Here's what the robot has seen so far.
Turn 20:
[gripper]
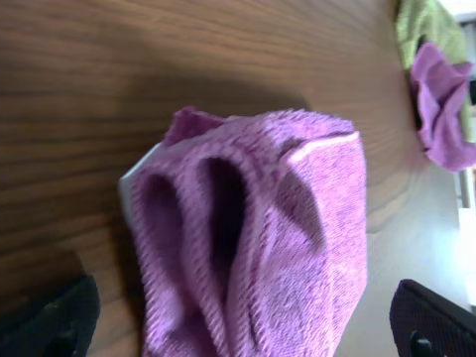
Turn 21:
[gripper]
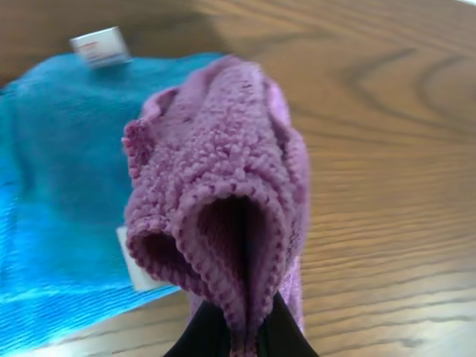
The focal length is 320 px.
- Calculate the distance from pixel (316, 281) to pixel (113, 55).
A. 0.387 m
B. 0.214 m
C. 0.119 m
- B
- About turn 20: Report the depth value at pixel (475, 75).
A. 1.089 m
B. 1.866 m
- A
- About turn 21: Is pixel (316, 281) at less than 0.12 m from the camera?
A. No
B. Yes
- A
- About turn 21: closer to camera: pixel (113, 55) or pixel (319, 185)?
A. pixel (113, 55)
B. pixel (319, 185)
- A
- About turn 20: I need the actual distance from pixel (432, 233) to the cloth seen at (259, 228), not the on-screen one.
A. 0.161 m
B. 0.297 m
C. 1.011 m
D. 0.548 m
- D
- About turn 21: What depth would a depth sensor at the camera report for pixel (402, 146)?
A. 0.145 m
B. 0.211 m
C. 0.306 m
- C
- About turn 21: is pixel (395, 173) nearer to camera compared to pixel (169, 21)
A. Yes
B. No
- B
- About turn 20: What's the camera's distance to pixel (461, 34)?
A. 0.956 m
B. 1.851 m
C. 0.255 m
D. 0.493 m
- D
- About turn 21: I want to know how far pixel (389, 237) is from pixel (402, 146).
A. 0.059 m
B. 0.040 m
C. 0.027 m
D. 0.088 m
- D
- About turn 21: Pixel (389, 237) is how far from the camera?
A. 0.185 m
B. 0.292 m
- B
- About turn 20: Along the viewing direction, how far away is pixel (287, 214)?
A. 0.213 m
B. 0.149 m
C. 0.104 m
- C
